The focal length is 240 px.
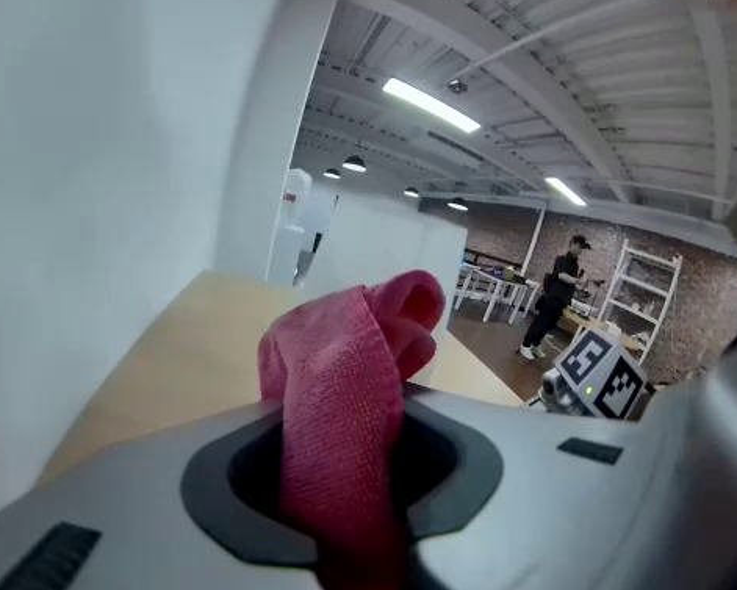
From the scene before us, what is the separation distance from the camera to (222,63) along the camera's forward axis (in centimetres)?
40.7

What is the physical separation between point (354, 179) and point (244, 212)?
461.1 centimetres

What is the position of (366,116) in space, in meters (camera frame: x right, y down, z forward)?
(0.073, -3.563, 3.947)

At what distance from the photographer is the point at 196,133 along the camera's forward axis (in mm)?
442

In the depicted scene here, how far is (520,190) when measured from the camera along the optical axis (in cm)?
499.9

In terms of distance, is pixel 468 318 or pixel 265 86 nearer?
pixel 265 86

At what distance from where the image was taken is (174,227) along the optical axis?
0.485 m

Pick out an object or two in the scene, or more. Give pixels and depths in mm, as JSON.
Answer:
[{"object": "cloth", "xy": [346, 399], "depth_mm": 76}]

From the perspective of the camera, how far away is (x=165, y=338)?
1.379 ft

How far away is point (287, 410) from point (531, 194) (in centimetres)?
658.5

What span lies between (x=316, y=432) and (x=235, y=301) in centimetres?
74.5

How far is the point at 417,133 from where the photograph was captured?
4080mm

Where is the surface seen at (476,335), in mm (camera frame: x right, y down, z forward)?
(1559, 604, 3350)

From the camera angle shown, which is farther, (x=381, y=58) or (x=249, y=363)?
(x=381, y=58)

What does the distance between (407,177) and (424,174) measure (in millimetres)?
423

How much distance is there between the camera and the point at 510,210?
17.321 ft

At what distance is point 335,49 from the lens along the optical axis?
2.002 m

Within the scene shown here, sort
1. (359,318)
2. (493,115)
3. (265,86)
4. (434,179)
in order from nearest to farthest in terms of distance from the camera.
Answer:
(359,318) → (265,86) → (493,115) → (434,179)
